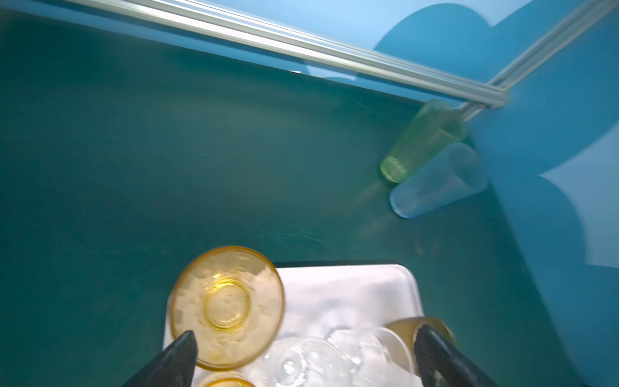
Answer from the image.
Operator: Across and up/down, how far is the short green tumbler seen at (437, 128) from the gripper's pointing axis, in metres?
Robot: right: 0.218 m, up: 0.045 m
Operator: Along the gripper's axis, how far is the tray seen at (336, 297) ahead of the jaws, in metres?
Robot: 0.180 m
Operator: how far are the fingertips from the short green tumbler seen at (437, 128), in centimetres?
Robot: 37.8 cm
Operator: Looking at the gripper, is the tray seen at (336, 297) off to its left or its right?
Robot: right
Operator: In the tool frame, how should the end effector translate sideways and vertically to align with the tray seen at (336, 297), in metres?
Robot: right: 0.050 m, down: 0.169 m
